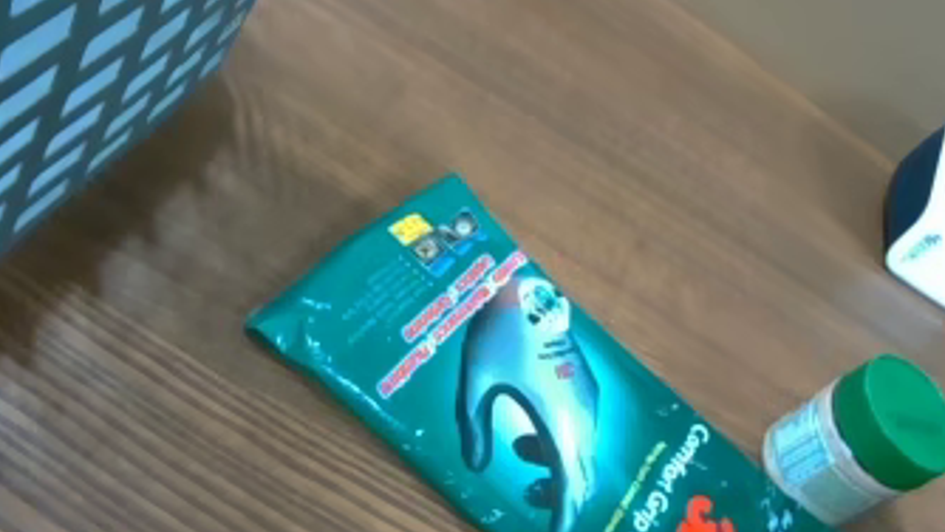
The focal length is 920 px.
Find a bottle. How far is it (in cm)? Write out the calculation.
Location: (867, 442)
Edge pixels: (777, 482), (944, 399)
Span in pixels = sqrt((944 - 777)**2 + (482 - 399)**2) = 186 px
Physical span ~ 9.5 cm
Distance from the camera = focal length * physical span / span in pixels = 920 * 9.5 / 186 = 47.0 cm
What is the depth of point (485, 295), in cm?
43.8
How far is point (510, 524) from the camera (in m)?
0.39
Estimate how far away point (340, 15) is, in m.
0.53
